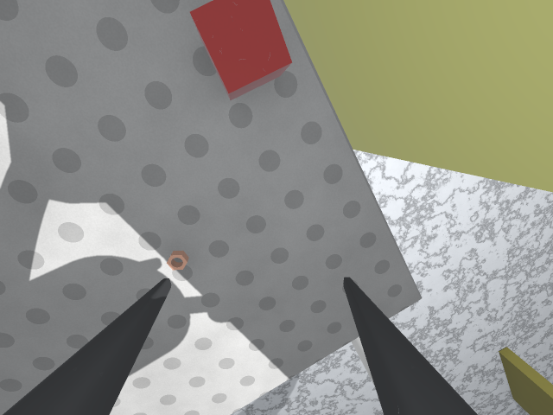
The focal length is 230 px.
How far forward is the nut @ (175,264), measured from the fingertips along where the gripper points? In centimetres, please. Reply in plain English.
Looking down the gripper's axis, the fingertips are behind the nut @ (175,264) by 2.2 centimetres.
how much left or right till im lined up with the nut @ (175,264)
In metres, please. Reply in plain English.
The horizontal offset in the image from the tool tip to the nut @ (175,264) is 0.049 metres left.
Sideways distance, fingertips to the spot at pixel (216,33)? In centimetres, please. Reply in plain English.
The arm's lateral step to align the jaws with the spot at pixel (216,33) is 1.1 centimetres left.
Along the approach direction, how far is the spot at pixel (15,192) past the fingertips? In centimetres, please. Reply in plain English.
Along where the gripper points, the separation between its tips and the spot at pixel (15,192) is 1.9 centimetres.
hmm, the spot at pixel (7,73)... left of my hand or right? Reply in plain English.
For alignment with the spot at pixel (7,73), the direction of travel is left.
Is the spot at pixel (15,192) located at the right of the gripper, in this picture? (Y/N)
N
